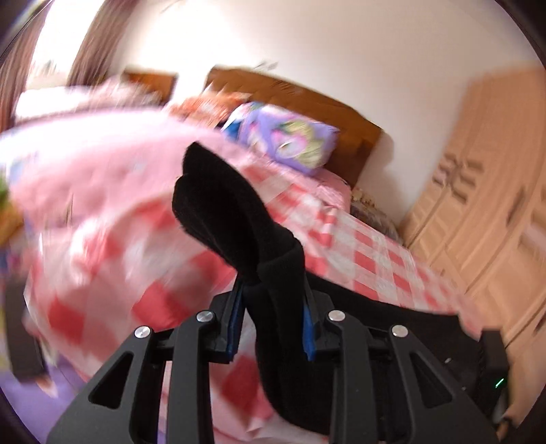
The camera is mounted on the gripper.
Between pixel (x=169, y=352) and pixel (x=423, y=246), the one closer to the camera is pixel (x=169, y=352).
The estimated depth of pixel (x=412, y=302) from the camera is 14.0 inches.
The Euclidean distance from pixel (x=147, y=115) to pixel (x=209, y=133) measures 19.4 inches.
